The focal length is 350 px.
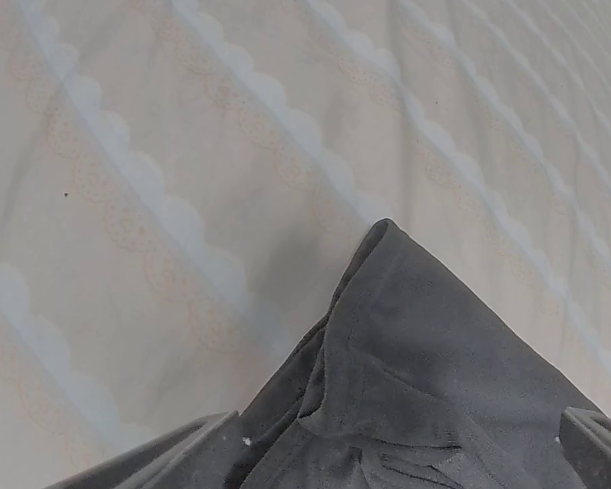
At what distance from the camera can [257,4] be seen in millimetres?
198

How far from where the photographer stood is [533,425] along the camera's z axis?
0.529 feet

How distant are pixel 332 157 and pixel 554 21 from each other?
0.365 m

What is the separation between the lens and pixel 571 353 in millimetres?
193

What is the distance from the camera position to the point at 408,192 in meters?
0.188

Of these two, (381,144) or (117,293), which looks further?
(381,144)

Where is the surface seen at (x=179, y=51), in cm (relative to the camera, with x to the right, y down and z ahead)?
(-7.2, -10.2, 17.7)

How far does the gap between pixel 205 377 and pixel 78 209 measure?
91mm

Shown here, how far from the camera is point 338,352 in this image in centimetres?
15.4

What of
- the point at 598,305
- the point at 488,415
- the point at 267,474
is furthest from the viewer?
the point at 598,305

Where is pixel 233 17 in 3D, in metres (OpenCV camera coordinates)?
(-0.048, -0.133, 0.191)

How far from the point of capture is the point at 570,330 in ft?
0.646

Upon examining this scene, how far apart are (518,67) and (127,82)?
0.294 m

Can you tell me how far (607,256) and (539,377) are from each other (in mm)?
151

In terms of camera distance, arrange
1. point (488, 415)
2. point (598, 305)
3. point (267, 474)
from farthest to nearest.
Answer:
1. point (598, 305)
2. point (488, 415)
3. point (267, 474)

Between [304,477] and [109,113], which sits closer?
[304,477]

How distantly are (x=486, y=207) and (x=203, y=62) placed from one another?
0.188 meters

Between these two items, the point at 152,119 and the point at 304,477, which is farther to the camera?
the point at 152,119

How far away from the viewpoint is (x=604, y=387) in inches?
7.65

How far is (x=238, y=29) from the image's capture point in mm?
189

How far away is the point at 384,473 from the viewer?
147mm

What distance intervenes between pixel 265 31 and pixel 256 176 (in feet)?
0.314

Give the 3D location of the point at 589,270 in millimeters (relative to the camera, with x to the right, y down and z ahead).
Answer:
(221, 21, 216)
